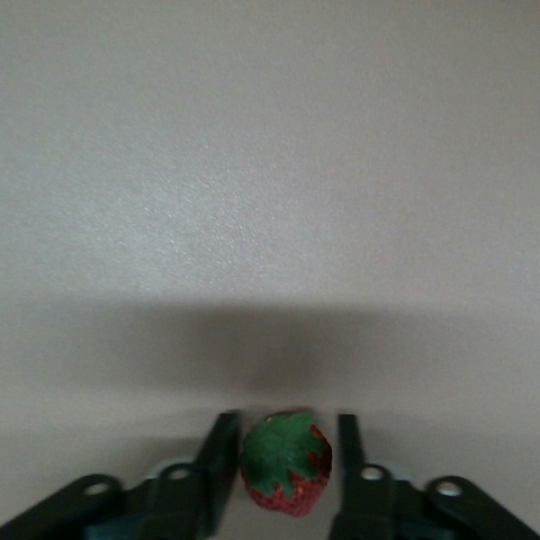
* **width of the strawberry @ (x=286, y=456) in scene:** 0.03 m
* **depth reading for the strawberry @ (x=286, y=456):** 0.14 m
